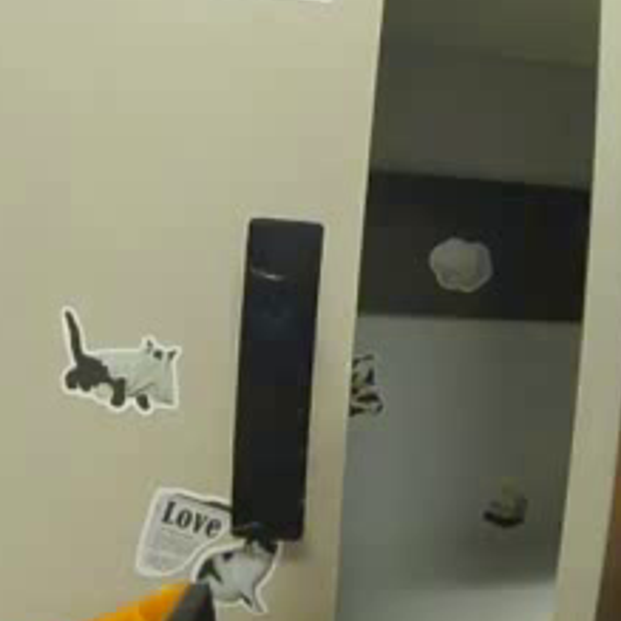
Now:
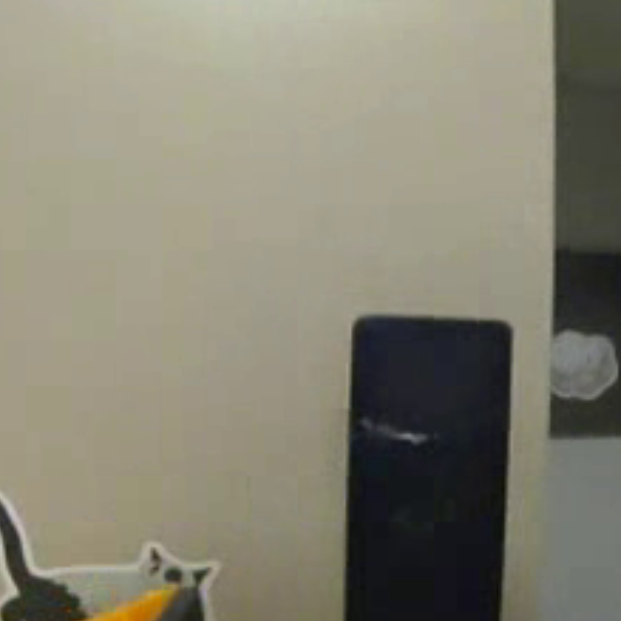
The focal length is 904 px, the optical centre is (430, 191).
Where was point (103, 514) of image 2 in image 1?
[119, 315]
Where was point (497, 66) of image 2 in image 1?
[339, 84]
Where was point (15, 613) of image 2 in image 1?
[67, 370]
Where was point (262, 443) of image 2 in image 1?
[202, 280]
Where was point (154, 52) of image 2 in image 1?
[154, 74]
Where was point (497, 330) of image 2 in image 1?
[312, 225]
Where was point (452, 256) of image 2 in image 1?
[306, 187]
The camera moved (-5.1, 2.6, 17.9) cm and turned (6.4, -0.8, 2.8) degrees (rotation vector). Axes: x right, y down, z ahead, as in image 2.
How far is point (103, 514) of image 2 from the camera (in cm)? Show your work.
Same point in image 1: (119, 315)
Lens distortion: too large to triangulate
Estimated depth ≈ 17.4 cm
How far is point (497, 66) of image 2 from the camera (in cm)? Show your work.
Same point in image 1: (339, 84)
Lens distortion: too large to triangulate
Estimated depth ≈ 21.4 cm
